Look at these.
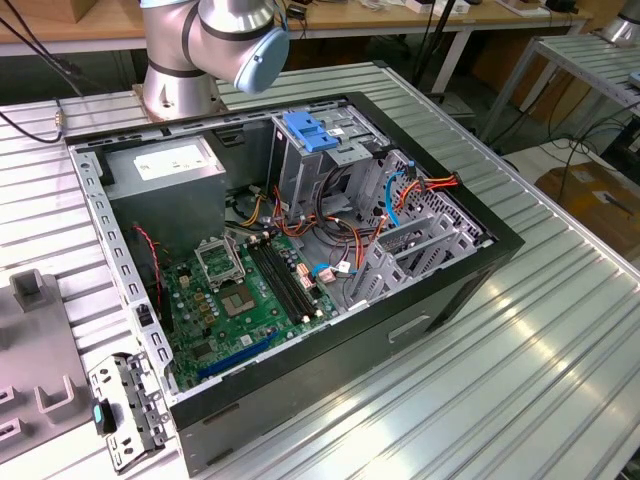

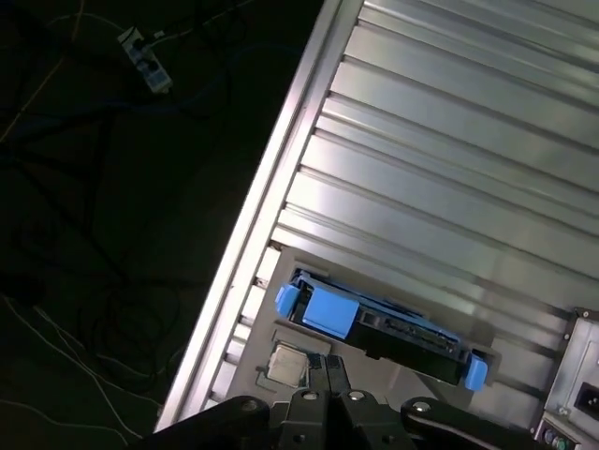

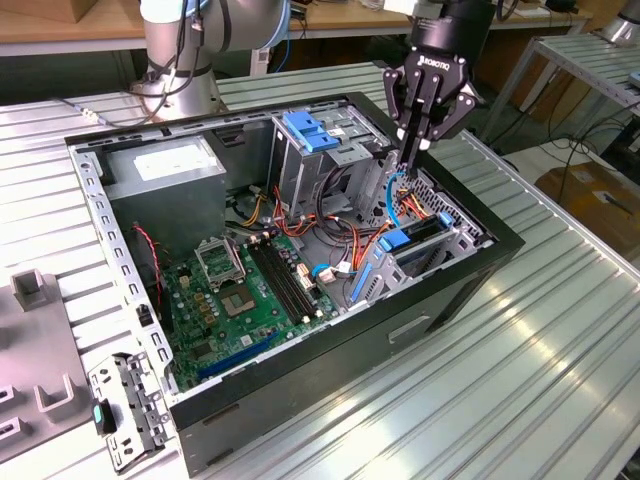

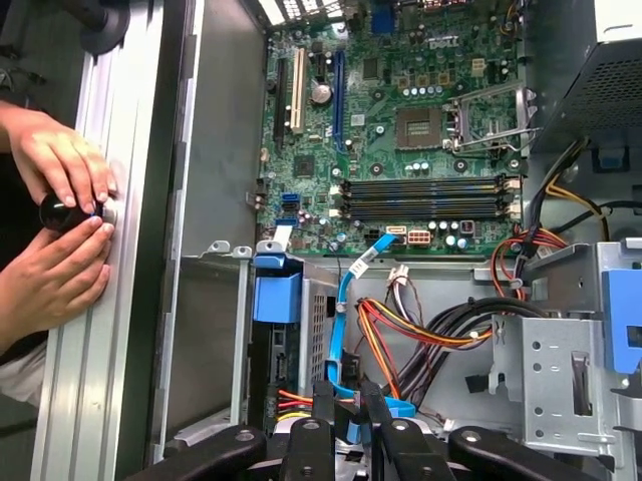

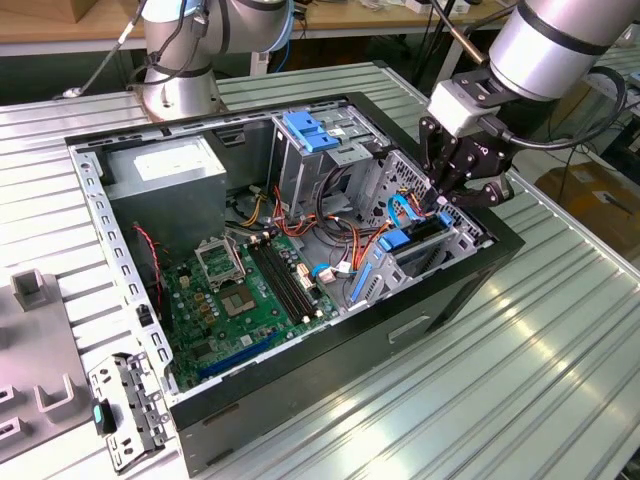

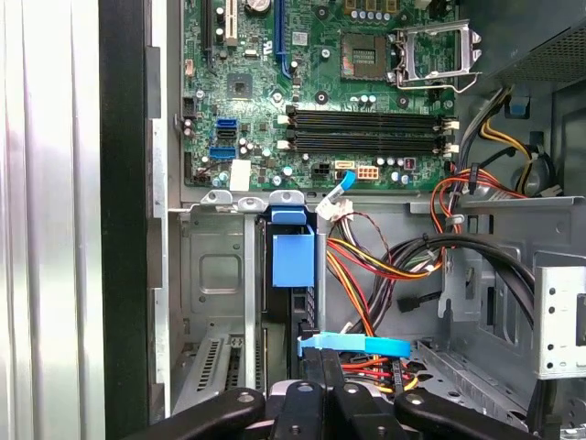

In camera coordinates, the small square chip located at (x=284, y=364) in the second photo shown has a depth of thirteen inches.
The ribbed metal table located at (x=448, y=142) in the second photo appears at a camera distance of fourteen inches.
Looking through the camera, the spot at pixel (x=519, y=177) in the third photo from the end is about thirteen inches away.
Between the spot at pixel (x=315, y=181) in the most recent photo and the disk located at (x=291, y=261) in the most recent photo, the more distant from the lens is the spot at pixel (x=315, y=181) in the most recent photo.
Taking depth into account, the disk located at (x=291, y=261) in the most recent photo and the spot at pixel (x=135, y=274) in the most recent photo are three inches apart.
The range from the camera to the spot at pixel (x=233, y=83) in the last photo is thirteen inches.
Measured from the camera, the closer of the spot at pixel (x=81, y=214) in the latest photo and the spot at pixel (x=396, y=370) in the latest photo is the spot at pixel (x=81, y=214) in the latest photo.
